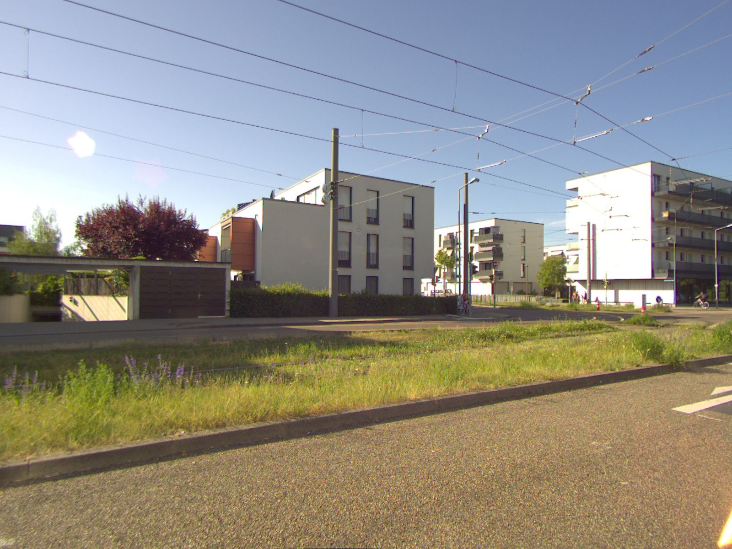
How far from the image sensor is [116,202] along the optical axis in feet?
85.2

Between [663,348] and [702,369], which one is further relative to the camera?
[663,348]

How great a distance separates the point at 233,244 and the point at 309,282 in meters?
5.15

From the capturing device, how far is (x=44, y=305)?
3509 centimetres

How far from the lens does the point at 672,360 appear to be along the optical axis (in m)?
8.51

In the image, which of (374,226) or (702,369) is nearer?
(702,369)

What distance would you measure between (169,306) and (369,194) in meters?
16.0

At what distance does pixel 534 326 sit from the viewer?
49.9ft

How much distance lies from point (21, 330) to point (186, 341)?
7.25 meters

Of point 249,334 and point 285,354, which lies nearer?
point 285,354

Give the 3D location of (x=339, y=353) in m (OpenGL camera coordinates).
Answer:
(-0.60, -1.70, -10.08)

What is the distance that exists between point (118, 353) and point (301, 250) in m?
19.8

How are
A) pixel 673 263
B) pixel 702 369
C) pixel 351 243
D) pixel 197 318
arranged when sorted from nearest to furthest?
pixel 702 369 < pixel 197 318 < pixel 351 243 < pixel 673 263

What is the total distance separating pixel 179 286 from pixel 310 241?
975cm

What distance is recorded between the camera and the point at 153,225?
26327 mm

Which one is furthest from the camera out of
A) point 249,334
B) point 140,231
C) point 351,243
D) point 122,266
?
point 351,243

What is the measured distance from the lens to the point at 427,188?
34273mm

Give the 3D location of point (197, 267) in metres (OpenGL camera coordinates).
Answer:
(-7.99, 0.32, -20.97)

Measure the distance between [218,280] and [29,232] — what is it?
4315 centimetres

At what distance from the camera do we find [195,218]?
28.0m

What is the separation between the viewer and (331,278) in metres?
24.5

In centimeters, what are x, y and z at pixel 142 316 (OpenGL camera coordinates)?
(-960, -175, -1885)

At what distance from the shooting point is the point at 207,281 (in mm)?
21190
